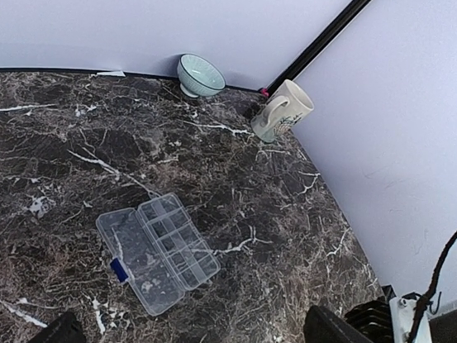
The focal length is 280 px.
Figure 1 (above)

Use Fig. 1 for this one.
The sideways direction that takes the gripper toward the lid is left.
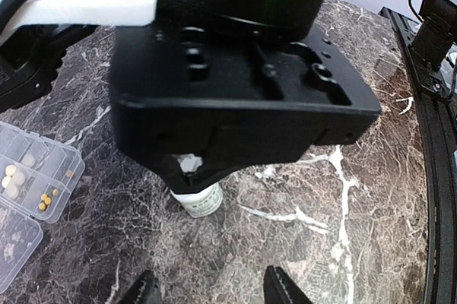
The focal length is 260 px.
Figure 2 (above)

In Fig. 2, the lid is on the left.
